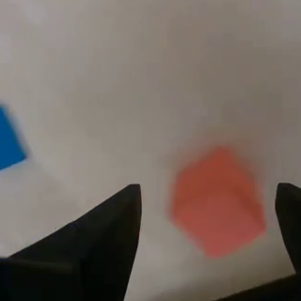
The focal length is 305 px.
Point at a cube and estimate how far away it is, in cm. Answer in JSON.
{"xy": [216, 199], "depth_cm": 11.8}
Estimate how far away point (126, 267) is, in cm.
8.6
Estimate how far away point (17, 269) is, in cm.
3.7
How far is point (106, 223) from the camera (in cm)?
7.2
